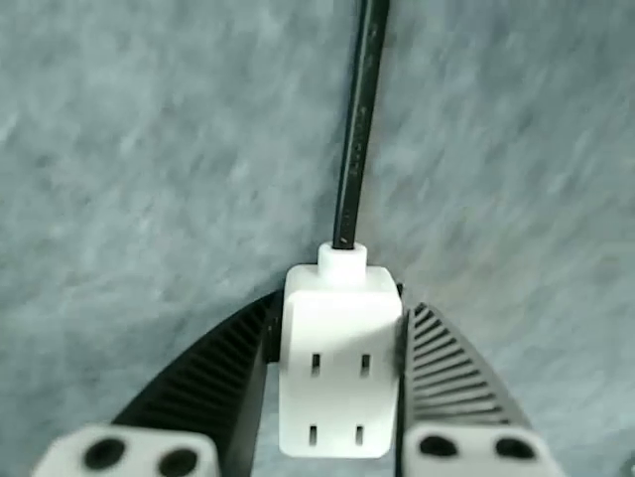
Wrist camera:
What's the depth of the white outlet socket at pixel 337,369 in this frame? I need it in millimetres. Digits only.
111
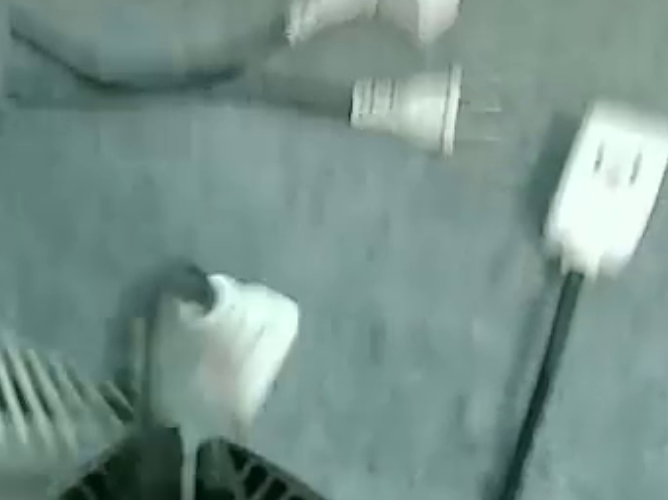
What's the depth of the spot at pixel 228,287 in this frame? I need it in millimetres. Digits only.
296
